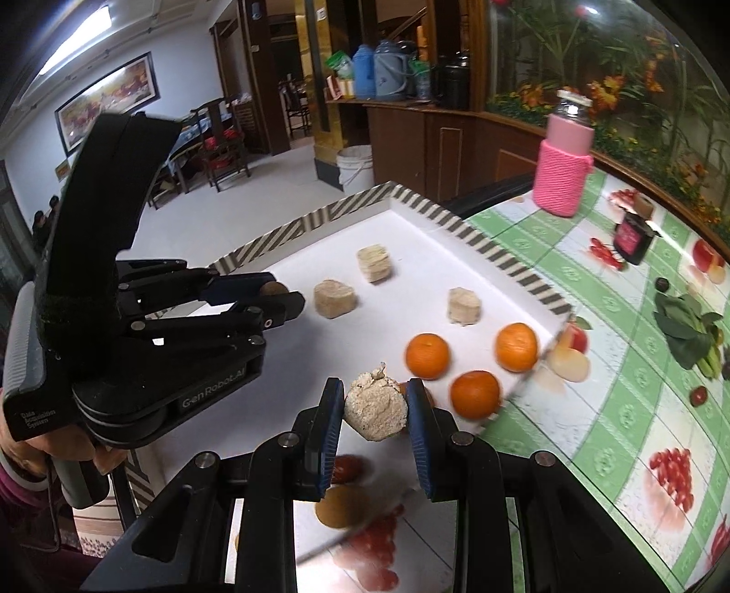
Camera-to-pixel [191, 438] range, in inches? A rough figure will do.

6

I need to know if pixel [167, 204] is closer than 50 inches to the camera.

No

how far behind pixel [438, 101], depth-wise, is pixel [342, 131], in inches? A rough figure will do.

24

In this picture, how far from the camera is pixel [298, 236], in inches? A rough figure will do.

10

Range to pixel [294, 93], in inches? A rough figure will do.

124

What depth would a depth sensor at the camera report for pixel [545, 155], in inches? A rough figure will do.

11

